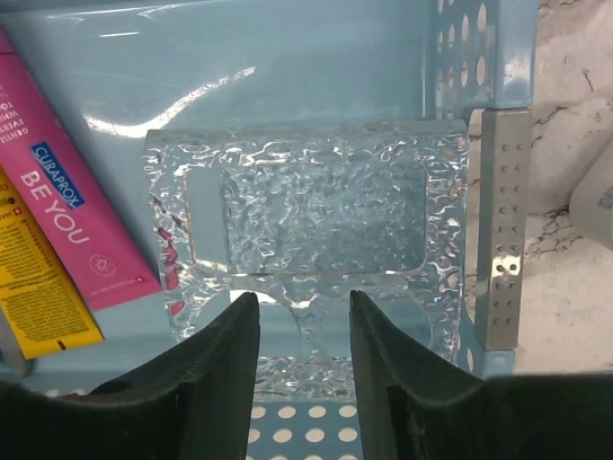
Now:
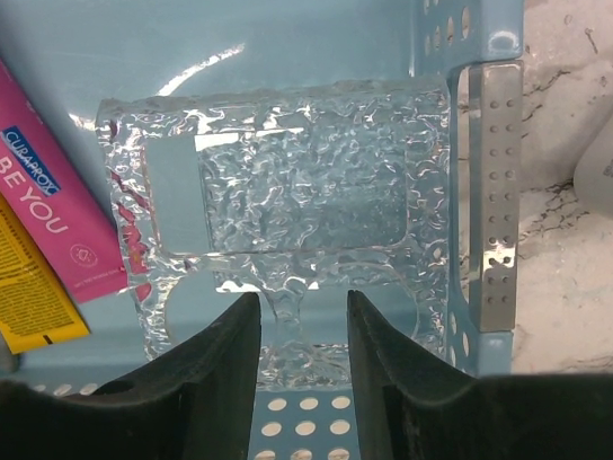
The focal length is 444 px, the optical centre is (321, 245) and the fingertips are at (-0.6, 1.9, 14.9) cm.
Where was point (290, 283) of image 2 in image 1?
[315, 302]
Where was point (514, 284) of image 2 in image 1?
[518, 309]
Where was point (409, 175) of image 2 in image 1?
[429, 209]
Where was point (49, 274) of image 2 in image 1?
[67, 282]
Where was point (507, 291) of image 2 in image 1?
[511, 314]
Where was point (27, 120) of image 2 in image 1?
[56, 136]
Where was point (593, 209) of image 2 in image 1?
[586, 234]
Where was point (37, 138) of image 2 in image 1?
[64, 153]
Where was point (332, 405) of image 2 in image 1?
[340, 413]
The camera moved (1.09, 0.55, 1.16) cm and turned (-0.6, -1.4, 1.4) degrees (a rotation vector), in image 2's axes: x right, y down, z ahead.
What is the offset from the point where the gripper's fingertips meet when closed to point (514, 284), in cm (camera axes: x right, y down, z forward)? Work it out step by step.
Match in image 1: (518, 309)
Lens distortion: small
Without the rotation = (518, 309) rotated by (0.6, 1.4, -1.4) degrees = (532, 300)
Shift in x = 532 - 514 = 18 px
Pixels from centre = 532 - 321 = 211 px
Depth = (focal length * move right - pixels from centre * move ahead) / shift = (444 * 1.09 - 211 * 1.16) / 18 = (483.96 - 244.76) / 18 = 239.2 / 18 = 13.3 cm
Right of the camera = (x - centre x) * depth / focal length = (514 - 321) * 13.3 / 444 = 5.8 cm
Down from the camera = (y - centre y) * depth / focal length = (284 - 245) * 13.3 / 444 = 1.2 cm
Offset = (right, down, depth) - fingertips = (5.8, 1.2, 13.3) - (-0.6, 1.9, 14.9) = (6.4, -0.7, -1.6) cm
Between the fingers? no
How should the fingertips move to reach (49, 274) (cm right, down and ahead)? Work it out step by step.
Match in image 1: (67, 282)
Lens distortion: small
Without the rotation = (67, 282) rotated by (0.6, 1.4, -1.4) degrees = (82, 283)
Shift in x = 82 - 49 = 33 px
Pixels from centre = 82 - 321 = -239 px
Depth = (focal length * move right - pixels from centre * move ahead) / shift = (444 * 1.09 - (-239) * 1.16) / 33 = (483.96 - (-277.24)) / 33 = 761.2 / 33 = 23.1 cm
Right of the camera: about -14.4 cm
Down from the camera: about 1.5 cm
Offset = (right, down, depth) - fingertips = (-14.4, 1.5, 23.1) - (-0.6, 1.9, 14.9) = (-13.8, -0.4, 8.2) cm
Between the fingers? no
